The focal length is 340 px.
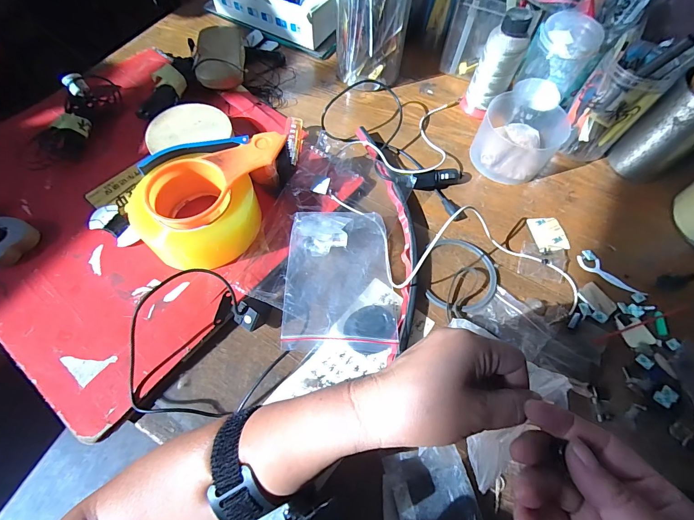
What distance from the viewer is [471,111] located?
0.503 metres

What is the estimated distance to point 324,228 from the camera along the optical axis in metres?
0.360

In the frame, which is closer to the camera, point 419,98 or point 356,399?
point 356,399

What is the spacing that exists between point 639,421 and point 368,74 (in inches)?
20.08

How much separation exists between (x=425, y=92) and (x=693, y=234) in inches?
14.83

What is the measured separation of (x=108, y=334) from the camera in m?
0.317

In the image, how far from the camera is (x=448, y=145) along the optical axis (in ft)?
1.556

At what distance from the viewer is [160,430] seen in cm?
28.9

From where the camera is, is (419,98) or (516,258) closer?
(516,258)

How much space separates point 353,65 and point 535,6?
23.2cm

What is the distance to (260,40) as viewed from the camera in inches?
22.25

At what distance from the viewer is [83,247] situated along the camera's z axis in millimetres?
352

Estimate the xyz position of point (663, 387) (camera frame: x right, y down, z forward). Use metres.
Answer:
(0.289, 0.117, 0.324)

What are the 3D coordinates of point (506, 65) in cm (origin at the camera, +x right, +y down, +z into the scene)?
(19.9, -24.3, 43.6)

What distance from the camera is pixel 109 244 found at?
36.4cm

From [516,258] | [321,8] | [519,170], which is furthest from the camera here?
[321,8]

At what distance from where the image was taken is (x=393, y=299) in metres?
0.366

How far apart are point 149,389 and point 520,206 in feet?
1.467

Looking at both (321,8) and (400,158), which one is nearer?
(400,158)

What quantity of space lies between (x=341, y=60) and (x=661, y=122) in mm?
397

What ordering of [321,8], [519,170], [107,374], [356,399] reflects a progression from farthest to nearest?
[321,8] > [519,170] > [107,374] > [356,399]

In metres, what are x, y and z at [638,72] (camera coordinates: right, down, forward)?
(0.301, -0.194, 0.366)

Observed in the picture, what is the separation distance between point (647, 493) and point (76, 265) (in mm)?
470
